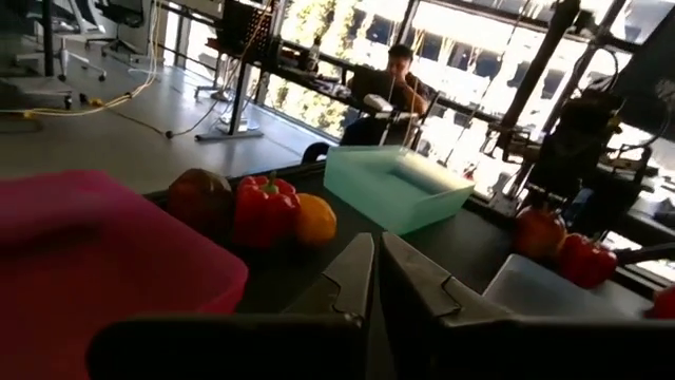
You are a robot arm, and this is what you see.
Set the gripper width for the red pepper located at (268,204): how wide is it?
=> 6.3 cm.
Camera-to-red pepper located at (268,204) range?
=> 34.0 cm.
